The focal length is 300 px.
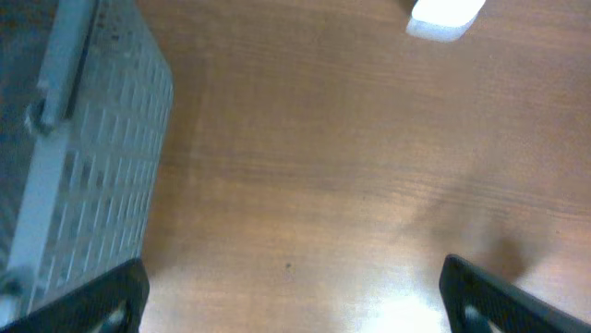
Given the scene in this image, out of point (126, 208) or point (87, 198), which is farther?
point (126, 208)

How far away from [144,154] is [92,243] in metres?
0.130

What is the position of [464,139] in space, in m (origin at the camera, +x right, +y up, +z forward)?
(0.261, 0.044, 0.465)

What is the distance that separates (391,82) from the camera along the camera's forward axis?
0.461 metres

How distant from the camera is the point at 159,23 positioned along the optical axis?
0.442 metres

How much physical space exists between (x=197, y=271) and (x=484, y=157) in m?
0.468

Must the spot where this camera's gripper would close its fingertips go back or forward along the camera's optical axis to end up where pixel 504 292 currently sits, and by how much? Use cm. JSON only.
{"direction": "back", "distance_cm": 2.4}

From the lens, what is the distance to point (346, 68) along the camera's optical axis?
45.8cm

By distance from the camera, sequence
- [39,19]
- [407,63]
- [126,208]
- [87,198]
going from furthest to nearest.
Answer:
1. [407,63]
2. [39,19]
3. [126,208]
4. [87,198]

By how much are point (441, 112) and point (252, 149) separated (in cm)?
29.8

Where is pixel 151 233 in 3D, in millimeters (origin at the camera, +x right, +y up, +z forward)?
(-208, -94, 427)

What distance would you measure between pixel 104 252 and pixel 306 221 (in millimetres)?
255

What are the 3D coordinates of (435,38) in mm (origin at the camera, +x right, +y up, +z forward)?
(217, 203, 469)

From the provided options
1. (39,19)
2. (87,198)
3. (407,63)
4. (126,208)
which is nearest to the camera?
(87,198)

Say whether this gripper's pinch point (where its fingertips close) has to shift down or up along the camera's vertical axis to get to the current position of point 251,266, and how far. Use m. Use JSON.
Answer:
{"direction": "down", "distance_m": 0.110}

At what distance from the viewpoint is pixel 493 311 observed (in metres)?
0.071

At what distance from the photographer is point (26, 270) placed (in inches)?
6.41

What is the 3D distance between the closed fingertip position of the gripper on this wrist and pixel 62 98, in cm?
15.2

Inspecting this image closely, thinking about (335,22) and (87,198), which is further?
(335,22)

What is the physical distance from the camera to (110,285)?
0.253ft

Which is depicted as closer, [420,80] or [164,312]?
[164,312]

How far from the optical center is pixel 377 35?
0.463 metres

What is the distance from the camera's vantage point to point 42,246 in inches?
6.49

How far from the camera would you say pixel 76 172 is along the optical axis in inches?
8.08

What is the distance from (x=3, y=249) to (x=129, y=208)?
0.678 feet

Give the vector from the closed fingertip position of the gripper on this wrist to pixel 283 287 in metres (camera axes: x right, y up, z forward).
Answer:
(-0.020, -0.141, 0.342)

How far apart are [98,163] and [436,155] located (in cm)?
43.5
